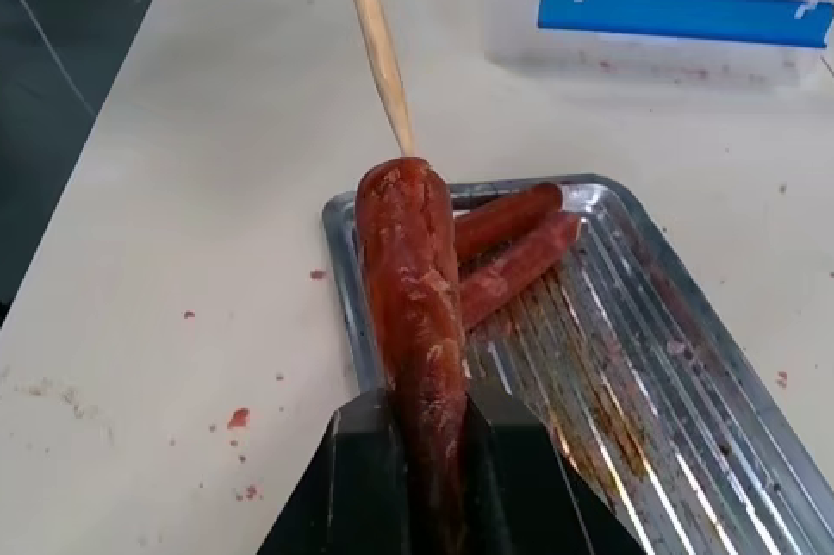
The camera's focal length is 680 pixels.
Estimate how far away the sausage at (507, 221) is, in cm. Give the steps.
Actual size ≈ 1.7 cm
Edges: (497, 198), (516, 239)
Size in the image = √((516 - 497)² + (239 - 198)²) = 45 px
Distance from the camera = focal length · actual size / size in the image = 680 · 1.7 / 45 = 25.7 cm
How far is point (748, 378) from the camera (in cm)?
23.7
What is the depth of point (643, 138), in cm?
34.1
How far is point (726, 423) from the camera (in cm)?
22.5
